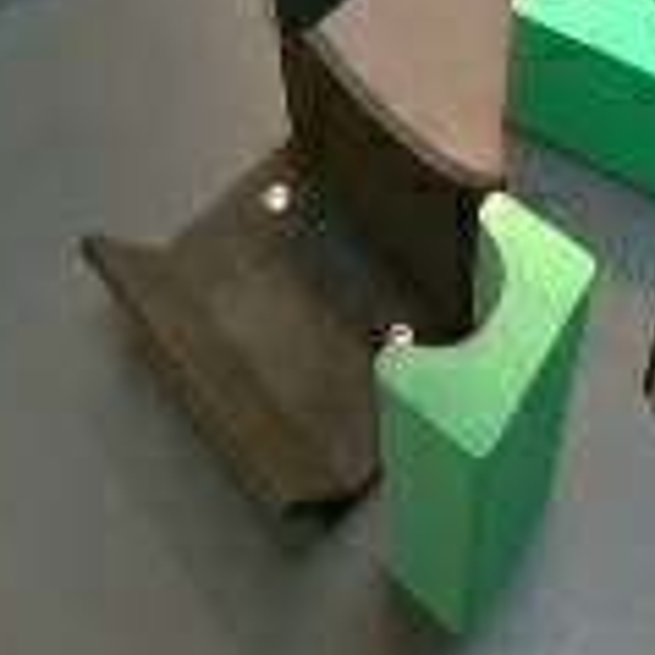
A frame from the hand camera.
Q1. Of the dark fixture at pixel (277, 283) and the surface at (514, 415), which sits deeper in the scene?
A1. the dark fixture at pixel (277, 283)

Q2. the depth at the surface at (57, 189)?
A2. 39.9 cm

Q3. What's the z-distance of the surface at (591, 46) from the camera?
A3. 34.1 cm

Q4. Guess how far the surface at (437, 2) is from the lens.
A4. 43.3 cm

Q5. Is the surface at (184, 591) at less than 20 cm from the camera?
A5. no

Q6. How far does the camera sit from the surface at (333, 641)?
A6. 29.7 cm

